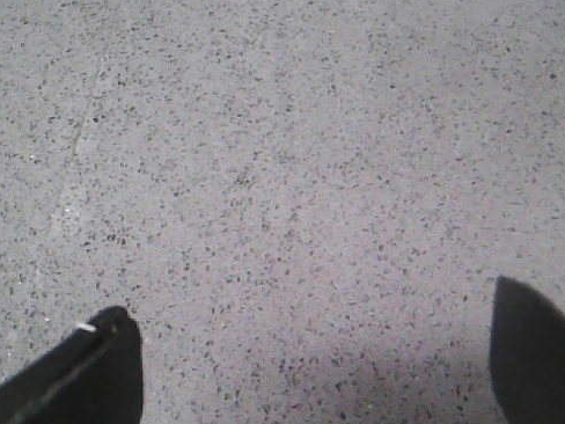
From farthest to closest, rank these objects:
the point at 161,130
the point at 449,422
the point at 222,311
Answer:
the point at 161,130 → the point at 222,311 → the point at 449,422

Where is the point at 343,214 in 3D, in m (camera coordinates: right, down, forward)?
(0.028, 0.001, 0.261)

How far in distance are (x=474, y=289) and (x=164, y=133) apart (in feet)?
0.536

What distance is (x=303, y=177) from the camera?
27.1 centimetres

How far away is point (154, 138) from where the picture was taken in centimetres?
28.5

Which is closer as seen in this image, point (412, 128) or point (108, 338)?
point (108, 338)

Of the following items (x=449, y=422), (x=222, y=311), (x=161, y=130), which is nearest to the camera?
(x=449, y=422)

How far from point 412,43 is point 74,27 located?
0.186m

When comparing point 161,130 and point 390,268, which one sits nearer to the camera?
point 390,268

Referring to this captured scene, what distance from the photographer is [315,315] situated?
0.794 feet

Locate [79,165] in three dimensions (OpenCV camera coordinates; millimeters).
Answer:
(-98, -23, 280)

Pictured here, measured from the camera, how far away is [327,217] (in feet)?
0.857

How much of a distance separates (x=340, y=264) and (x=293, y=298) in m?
0.026

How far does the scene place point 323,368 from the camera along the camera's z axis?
0.233 m

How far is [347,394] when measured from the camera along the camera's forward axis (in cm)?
22.8

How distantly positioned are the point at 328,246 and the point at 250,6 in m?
0.152

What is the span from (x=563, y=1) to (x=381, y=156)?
0.482 feet

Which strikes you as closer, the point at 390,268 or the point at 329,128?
the point at 390,268

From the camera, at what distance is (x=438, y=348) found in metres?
0.233

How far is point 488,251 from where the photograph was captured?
250 mm

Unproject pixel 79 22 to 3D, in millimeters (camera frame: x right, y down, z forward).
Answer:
(-113, -105, 320)

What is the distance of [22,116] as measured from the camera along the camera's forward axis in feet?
0.964

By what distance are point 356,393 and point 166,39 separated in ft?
0.679
